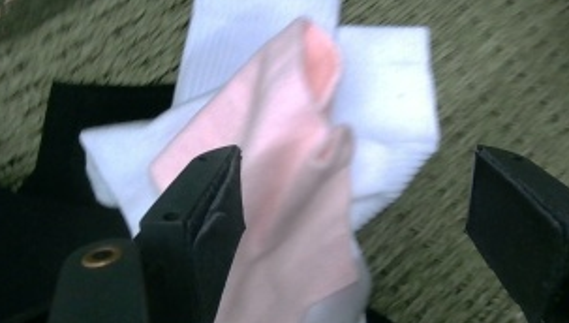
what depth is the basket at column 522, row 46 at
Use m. 0.214 m
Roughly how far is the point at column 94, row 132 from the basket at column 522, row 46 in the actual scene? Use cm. 21.9 cm
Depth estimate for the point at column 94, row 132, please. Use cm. 16.7 cm
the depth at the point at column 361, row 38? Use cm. 19.7 cm
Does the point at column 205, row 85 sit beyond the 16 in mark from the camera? no
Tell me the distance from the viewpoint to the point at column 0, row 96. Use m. 0.193 m
